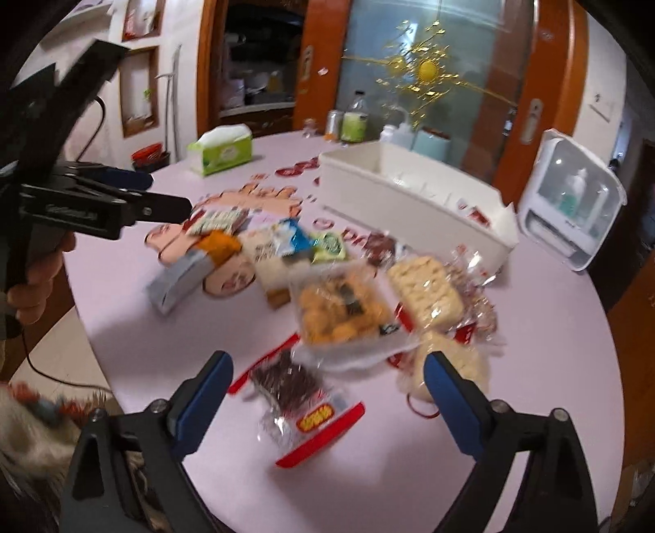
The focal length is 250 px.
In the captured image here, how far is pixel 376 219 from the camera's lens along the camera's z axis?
34.9cm

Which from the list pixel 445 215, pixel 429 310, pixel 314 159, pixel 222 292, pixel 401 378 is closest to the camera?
pixel 401 378

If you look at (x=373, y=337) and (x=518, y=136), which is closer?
(x=373, y=337)

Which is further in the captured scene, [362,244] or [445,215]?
[362,244]

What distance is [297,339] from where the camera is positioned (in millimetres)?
201

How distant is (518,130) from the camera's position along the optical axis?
1.536ft

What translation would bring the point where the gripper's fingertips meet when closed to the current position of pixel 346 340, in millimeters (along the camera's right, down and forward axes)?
(13, 7, 54)

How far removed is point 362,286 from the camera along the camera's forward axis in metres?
0.223

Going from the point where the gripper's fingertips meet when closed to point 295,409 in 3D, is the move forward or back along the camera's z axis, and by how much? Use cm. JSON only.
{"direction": "forward", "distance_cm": 3.4}

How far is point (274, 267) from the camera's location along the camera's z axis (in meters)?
0.266

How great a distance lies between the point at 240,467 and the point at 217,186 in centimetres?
45.4

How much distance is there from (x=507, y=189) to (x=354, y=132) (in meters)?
0.513

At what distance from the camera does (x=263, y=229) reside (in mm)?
312

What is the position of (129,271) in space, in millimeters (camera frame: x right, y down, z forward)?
(-256, -14, 248)

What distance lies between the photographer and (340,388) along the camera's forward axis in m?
0.194

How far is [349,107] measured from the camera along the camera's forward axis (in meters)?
0.645

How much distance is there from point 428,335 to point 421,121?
2.400 ft

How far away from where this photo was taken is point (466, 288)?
25.9 centimetres

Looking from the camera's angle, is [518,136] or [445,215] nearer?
[445,215]

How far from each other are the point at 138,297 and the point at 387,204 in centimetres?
33.4

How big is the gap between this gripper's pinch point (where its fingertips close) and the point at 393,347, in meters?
0.081

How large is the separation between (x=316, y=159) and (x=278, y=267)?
1.420ft

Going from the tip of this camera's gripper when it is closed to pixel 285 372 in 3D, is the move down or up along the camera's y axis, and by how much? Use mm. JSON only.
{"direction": "down", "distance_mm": 30}

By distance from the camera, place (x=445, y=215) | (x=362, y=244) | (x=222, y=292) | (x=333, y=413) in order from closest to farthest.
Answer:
(x=333, y=413) → (x=222, y=292) → (x=445, y=215) → (x=362, y=244)

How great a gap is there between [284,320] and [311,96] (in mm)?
901

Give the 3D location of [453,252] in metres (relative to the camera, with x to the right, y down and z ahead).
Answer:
(0.165, -0.039, 0.300)

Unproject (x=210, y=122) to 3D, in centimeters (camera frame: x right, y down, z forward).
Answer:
(-65.4, -88.9, 107.0)
